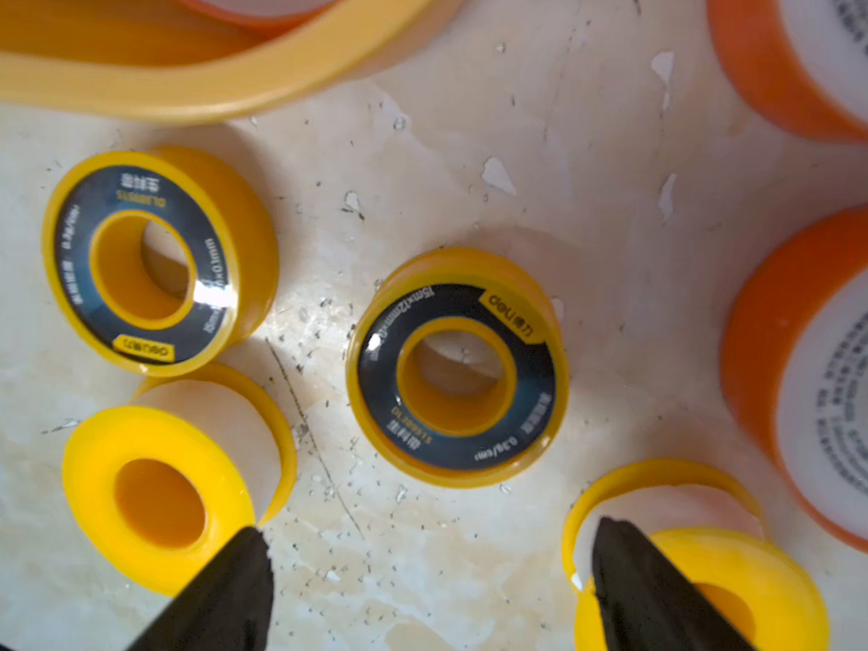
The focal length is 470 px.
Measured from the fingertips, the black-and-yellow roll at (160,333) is 3 inches away.
